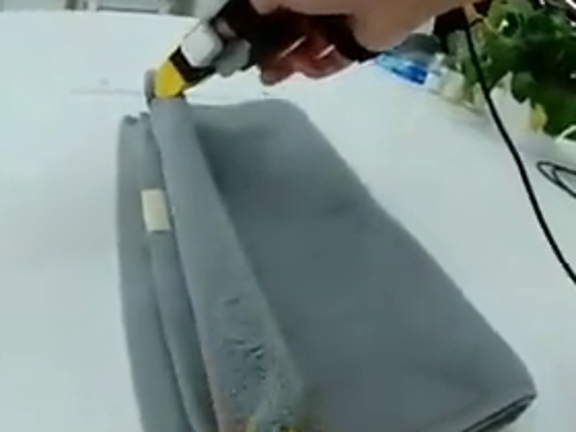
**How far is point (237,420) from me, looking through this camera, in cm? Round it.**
roughly 11cm

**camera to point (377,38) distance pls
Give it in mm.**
roughly 247mm

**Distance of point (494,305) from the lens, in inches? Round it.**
roughly 11in

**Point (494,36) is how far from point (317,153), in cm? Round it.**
roughly 59cm

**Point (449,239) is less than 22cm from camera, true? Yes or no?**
no

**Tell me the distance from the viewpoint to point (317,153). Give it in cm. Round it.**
roughly 34cm

